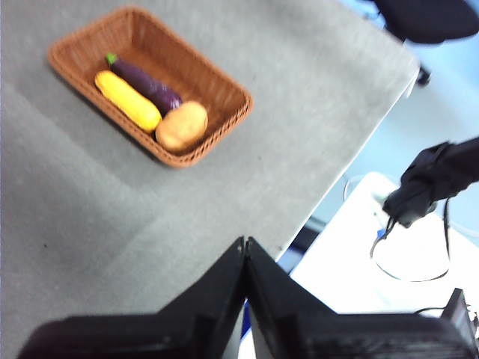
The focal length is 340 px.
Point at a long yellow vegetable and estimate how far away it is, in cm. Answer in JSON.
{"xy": [128, 101], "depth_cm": 52.9}
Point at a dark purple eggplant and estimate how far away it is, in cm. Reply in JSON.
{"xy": [146, 84], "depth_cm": 55.5}
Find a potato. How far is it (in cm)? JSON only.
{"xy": [181, 126], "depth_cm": 51.8}
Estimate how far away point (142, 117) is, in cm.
51.9
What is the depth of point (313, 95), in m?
0.705
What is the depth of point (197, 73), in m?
0.595
